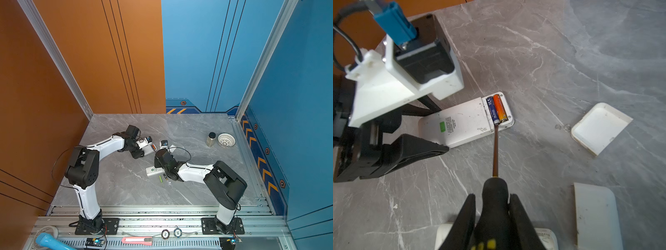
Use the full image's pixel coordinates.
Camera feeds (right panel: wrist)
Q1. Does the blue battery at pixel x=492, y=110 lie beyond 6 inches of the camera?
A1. Yes

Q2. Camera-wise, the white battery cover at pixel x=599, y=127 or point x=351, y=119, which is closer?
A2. Point x=351, y=119

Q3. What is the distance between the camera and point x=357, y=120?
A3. About 3.8 inches

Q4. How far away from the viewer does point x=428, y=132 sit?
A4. About 7.8 inches

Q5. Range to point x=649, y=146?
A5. About 6.2 inches

